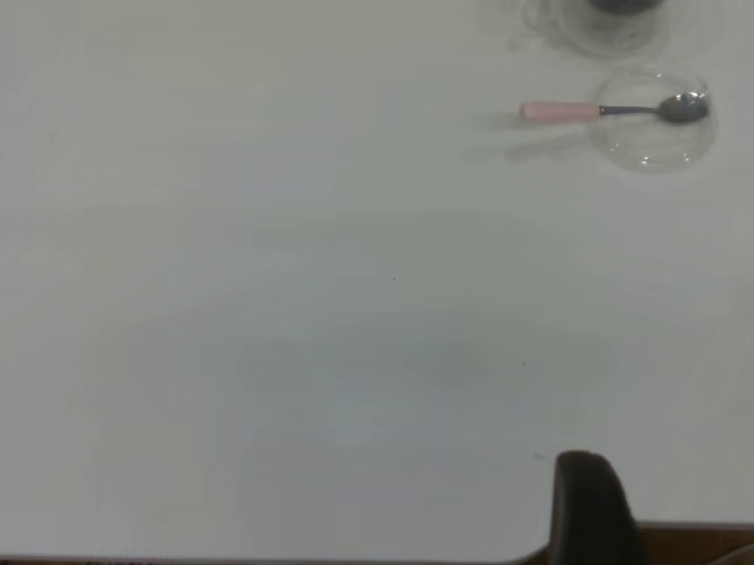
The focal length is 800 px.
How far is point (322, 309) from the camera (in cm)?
51.2
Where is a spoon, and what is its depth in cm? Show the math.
Pixel: (685, 108)
Edges: (520, 107), (708, 107)
Size in the image = 708 - 520 = 188 px
Physical size ≈ 13.1 cm
Depth = focal length × physical size / size in the image = 800 × 13.1 / 188 = 55.7 cm
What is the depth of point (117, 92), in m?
0.587
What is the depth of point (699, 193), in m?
0.546
